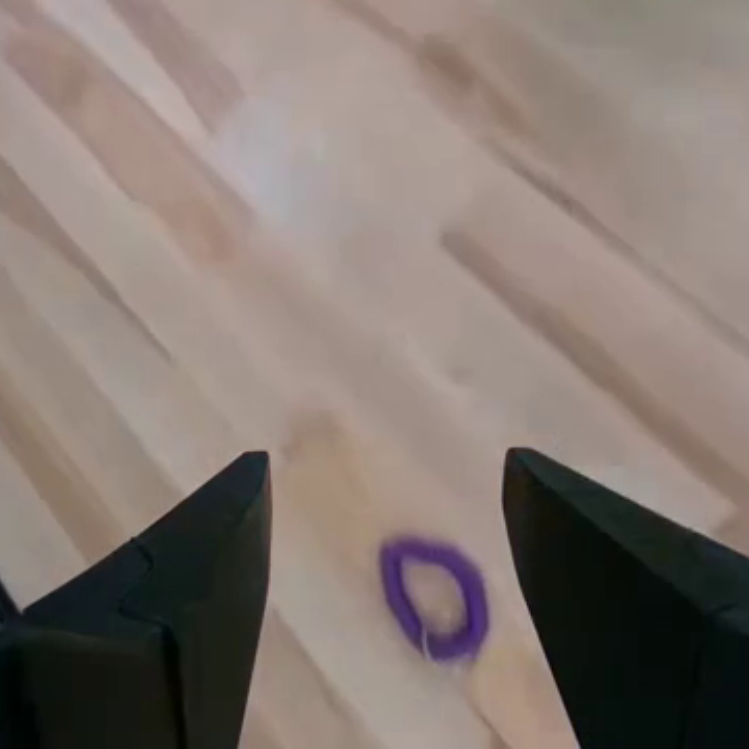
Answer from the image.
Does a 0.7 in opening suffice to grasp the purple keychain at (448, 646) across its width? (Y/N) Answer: N
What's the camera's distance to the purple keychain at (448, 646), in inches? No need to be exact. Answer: Depth: 11 in.
